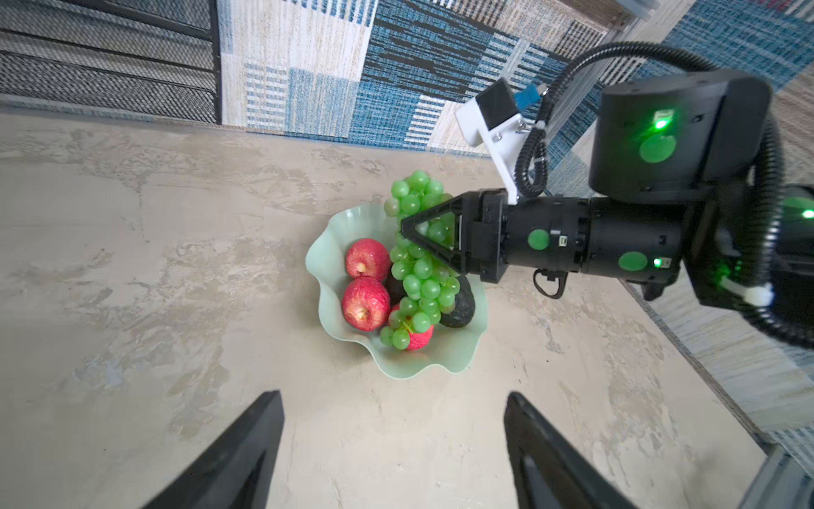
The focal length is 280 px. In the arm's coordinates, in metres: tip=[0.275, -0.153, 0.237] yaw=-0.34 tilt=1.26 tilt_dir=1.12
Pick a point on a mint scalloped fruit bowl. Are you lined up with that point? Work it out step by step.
Mint scalloped fruit bowl: pixel (363, 221)
Going straight down, the gripper lands at: (307, 495)
Offset right in the image ≈ 0.016 m
Offset up in the image ≈ 0.268 m
Image right, in the arm's axes = (cos(yaw), sin(yaw)) = (cos(-0.34), sin(-0.34)) = (0.943, -0.333)
Image up, in the arm's axes = (-sin(yaw), cos(yaw)) = (0.333, 0.943)
Move = offset right * image right + offset up * image up = 0.016 * (0.943, -0.333) + 0.268 * (0.333, 0.943) = (0.104, 0.247) m
Goal = tip + move = (0.275, -0.153) + (0.104, 0.247) = (0.379, 0.094) m
Length of the move = sqrt(0.104^2 + 0.247^2) = 0.268 m
Lined up (within 0.02 m)? 0.268 >= 0.02, so no
